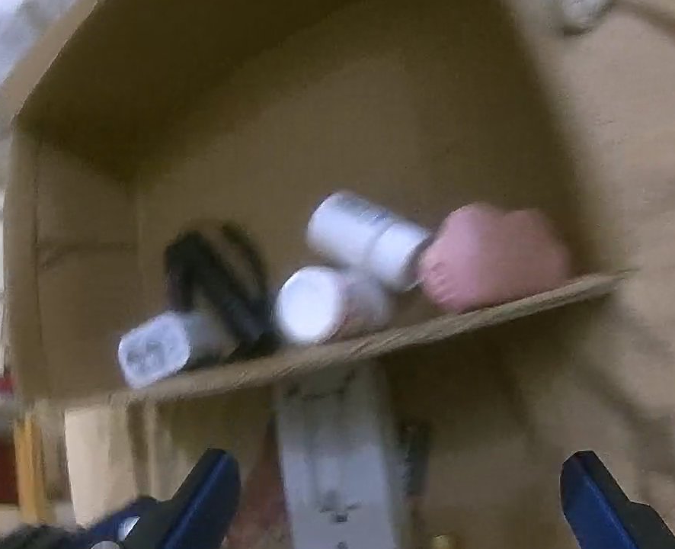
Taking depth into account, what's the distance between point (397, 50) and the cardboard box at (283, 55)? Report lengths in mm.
72 mm
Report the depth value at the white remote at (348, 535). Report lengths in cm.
15.2 cm
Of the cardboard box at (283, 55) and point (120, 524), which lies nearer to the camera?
point (120, 524)
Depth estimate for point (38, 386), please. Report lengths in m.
0.221 m
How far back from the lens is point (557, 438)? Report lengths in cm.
13.7 cm
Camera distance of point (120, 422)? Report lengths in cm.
29.2 cm
